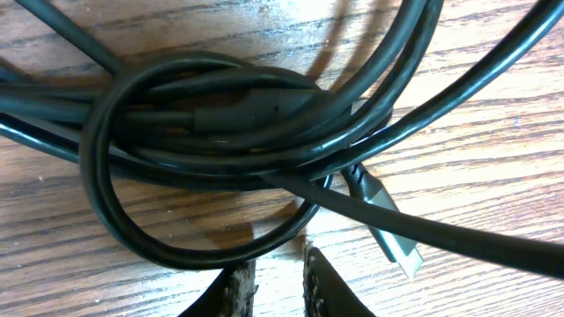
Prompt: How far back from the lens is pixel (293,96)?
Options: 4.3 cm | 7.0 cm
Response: 7.0 cm

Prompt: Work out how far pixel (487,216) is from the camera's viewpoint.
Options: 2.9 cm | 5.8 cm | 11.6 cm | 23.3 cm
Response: 11.6 cm

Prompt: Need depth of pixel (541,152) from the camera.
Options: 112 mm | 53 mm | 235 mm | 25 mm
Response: 112 mm

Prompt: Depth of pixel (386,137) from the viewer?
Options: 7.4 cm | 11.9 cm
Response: 7.4 cm

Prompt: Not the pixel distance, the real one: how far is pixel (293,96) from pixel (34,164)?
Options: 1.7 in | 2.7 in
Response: 2.7 in

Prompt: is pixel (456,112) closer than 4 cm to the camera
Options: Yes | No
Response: No

